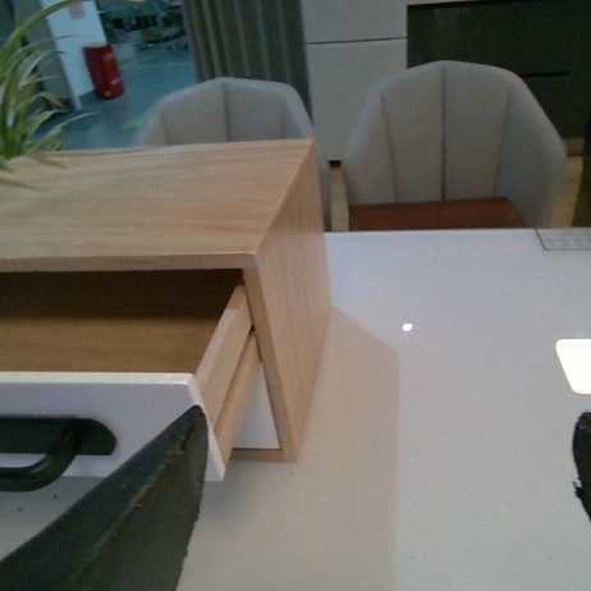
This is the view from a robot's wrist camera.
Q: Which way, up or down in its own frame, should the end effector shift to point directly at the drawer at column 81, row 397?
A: Go down.
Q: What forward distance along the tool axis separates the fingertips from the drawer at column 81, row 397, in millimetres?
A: Roughly 131 mm.
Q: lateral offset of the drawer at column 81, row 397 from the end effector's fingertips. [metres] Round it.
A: Something like 0.15 m to the left.
